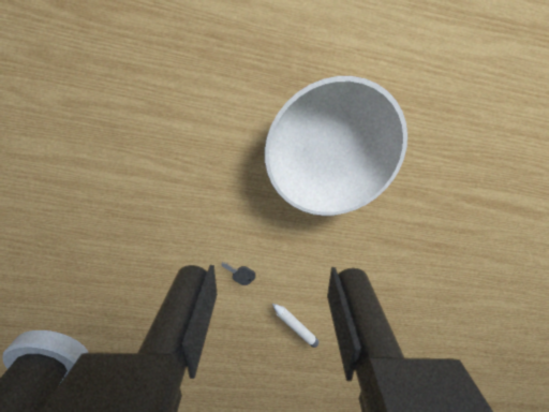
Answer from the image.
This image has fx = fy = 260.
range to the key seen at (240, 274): 283 mm.
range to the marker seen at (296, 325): 317 mm.
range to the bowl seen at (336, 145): 215 mm.
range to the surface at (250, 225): 257 mm.
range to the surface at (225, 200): 242 mm.
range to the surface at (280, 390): 412 mm.
